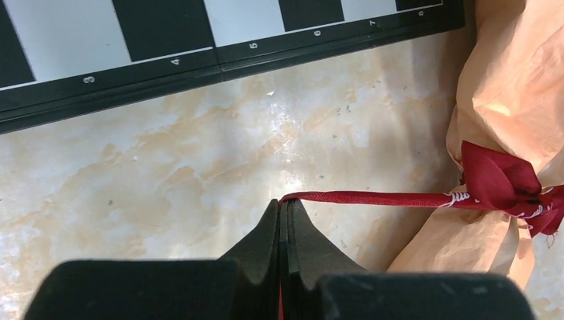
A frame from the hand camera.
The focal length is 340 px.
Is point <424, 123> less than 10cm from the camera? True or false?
False.
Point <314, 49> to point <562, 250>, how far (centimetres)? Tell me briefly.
~32.6cm
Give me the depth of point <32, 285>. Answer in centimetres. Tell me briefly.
The depth is 15.6cm.
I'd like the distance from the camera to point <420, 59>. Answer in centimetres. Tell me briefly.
Depth: 22.4cm.
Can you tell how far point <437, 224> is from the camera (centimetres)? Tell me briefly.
Looks like 20.8cm.
